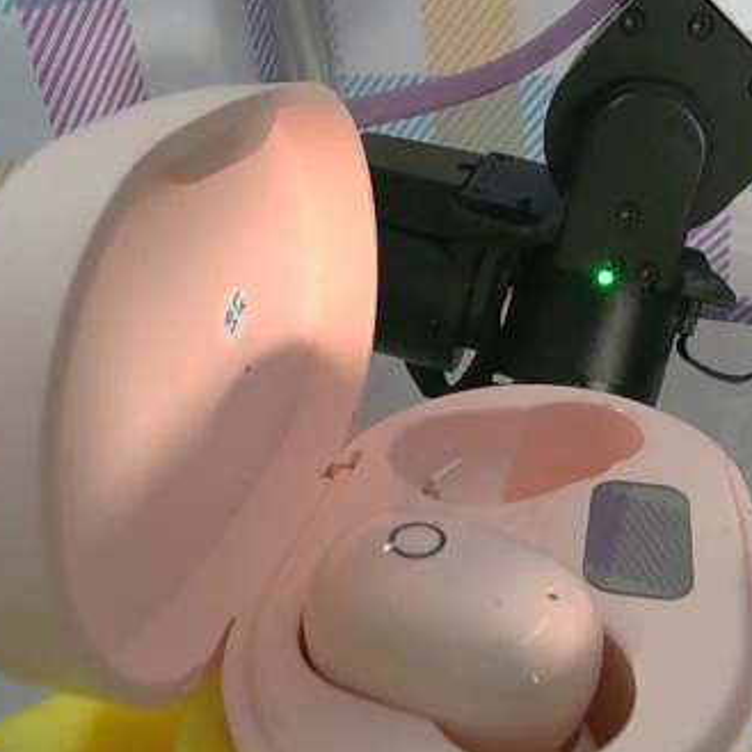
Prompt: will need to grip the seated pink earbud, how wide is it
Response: around 13 millimetres

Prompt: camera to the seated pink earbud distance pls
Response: around 57 millimetres

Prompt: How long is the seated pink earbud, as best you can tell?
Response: around 20 millimetres

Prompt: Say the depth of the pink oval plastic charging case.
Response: around 67 millimetres

